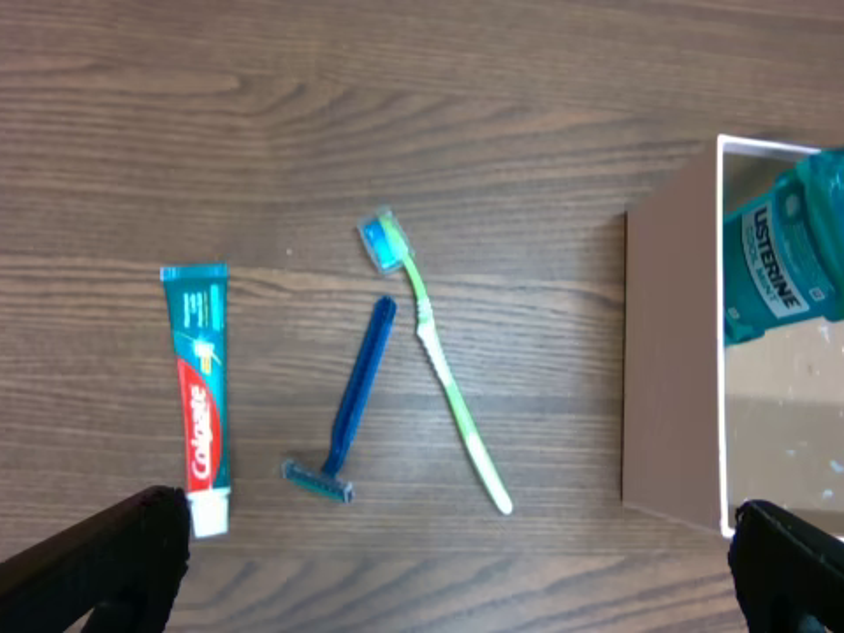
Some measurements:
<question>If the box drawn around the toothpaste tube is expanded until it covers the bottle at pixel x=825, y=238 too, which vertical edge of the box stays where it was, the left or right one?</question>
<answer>left</answer>
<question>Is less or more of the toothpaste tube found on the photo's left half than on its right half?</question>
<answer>more</answer>
